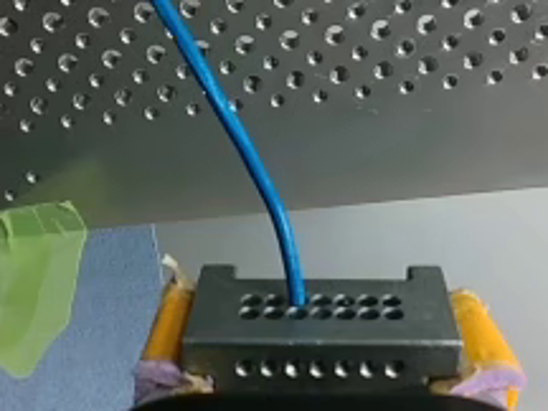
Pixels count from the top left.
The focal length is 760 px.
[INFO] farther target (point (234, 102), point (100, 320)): Point (100, 320).
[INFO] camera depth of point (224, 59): 0.34 metres.
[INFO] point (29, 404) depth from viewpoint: 0.59 metres.
